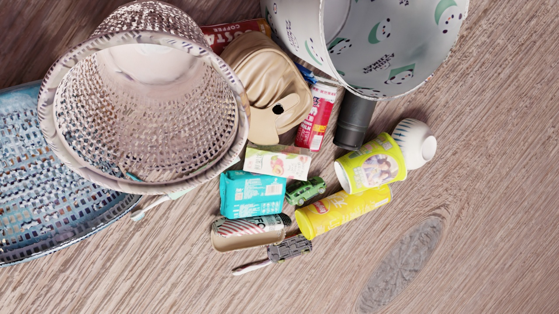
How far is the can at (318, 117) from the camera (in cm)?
77.4
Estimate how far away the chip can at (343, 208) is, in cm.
88.4
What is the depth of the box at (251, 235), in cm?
81.1
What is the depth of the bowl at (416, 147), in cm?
88.8
